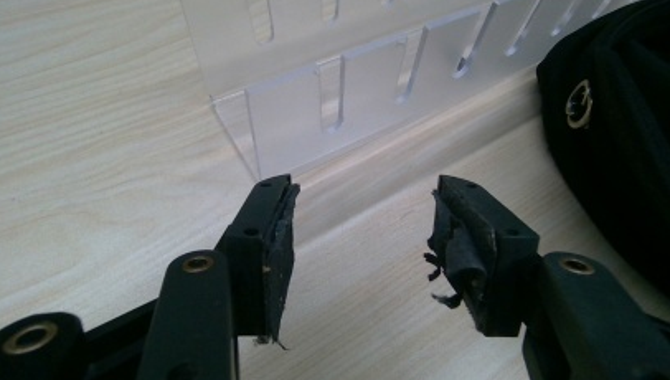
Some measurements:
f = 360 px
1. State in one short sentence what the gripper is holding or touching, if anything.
The gripper is open and isn't holding anything.
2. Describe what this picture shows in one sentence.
Two worn black gripper fingers reach over a pale wood-grain surface, with a clear slotted plastic piece behind them and a black fabric item with a metal eyelet at the right.
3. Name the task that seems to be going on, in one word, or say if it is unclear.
Unclear
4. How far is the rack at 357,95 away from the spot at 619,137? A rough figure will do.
12 centimetres
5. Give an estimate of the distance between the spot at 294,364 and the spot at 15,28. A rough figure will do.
25 centimetres
